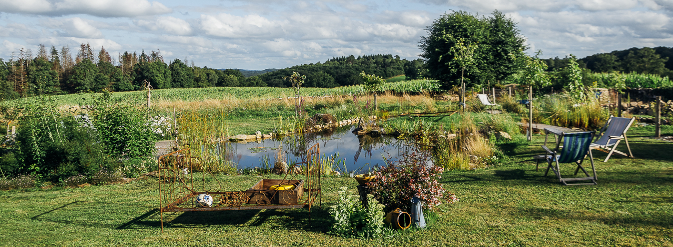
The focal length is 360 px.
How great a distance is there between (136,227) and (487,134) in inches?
317

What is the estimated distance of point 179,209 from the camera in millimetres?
3965

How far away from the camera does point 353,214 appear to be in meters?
3.88

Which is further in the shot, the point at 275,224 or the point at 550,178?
the point at 550,178

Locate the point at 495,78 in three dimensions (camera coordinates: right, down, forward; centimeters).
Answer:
(889, -255, 2020)

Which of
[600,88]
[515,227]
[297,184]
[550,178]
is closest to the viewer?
[515,227]

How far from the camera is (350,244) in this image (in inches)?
142

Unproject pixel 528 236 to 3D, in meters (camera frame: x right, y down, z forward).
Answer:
(1.88, 1.11, 3.53)

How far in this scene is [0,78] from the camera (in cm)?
3152

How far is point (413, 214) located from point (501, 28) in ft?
63.9

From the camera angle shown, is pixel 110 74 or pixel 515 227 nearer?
pixel 515 227

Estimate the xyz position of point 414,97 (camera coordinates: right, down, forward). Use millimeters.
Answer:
(4111, -1380, 19094)

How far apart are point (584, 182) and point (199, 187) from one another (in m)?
6.00

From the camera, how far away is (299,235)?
12.7 ft

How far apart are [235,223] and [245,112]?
46.3 ft

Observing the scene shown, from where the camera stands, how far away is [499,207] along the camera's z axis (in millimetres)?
4387

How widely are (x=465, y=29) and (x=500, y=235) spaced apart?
17.3 m

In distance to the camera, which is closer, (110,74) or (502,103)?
(502,103)

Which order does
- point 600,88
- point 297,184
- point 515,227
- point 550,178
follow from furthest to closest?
point 600,88 > point 550,178 > point 297,184 > point 515,227

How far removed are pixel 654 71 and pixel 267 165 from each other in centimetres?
3059

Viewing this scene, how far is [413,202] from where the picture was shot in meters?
3.88

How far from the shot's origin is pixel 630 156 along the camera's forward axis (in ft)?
20.9

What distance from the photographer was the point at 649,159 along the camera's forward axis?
620cm
